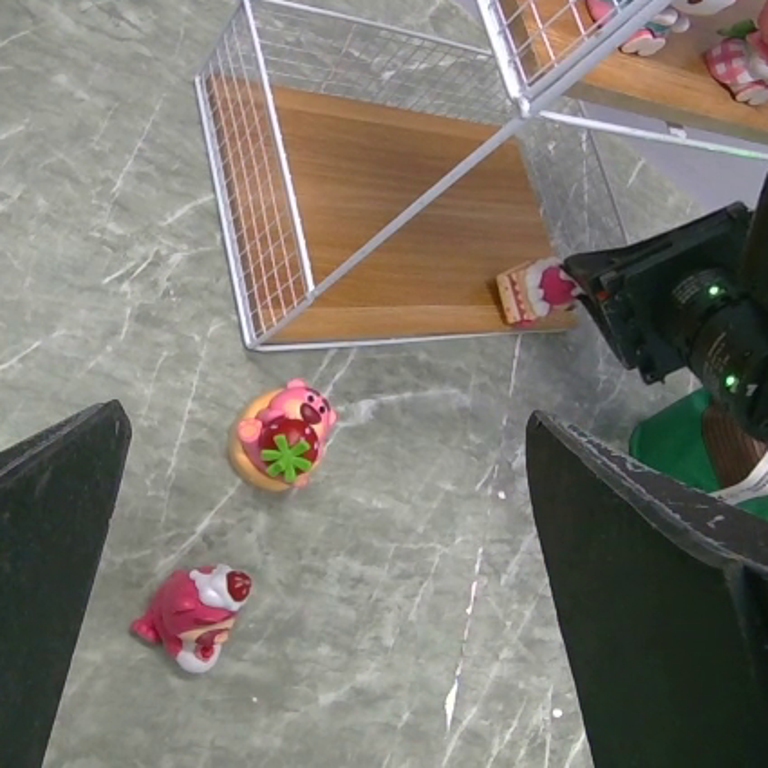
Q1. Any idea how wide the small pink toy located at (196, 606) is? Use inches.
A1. 1.5 in.

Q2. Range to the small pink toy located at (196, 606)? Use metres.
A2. 0.310 m.

